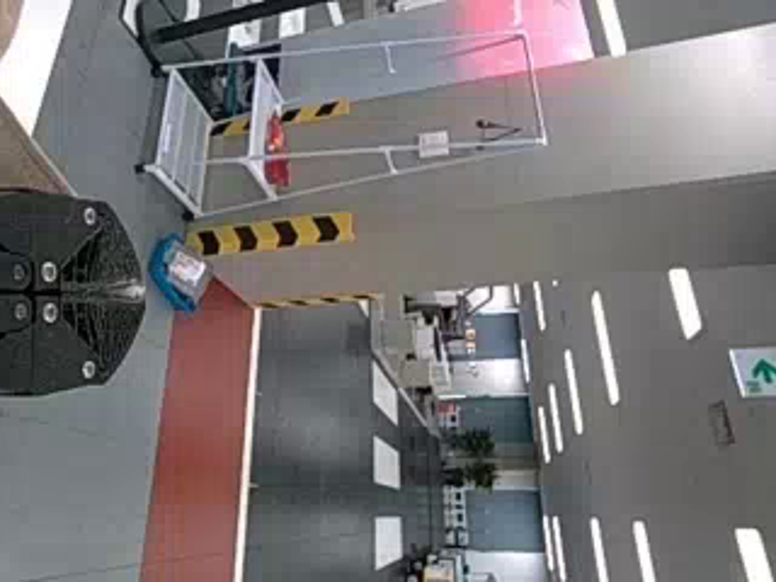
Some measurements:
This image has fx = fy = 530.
Prompt: Any idea how wide the blue bin is? Use metres. Roughly is fine.
Response: 0.3 m, roughly.

Prompt: What depth would a depth sensor at the camera report for the blue bin? Use metres. Roughly is fine.
Response: Looks like 2.2 m.

